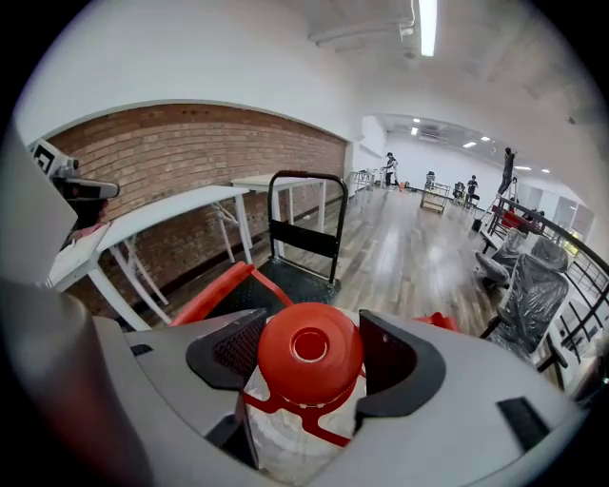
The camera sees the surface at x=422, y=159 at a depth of 4.01 m.
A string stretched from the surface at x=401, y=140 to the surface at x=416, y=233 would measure 4.61 m.
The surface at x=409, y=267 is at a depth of 1.33 m.
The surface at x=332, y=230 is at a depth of 2.03 m.
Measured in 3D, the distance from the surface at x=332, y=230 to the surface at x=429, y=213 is 3.01 m.
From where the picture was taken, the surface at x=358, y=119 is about 2.55 m away.
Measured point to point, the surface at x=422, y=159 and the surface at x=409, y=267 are 5.29 m apart.
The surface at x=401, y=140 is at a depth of 4.16 m.
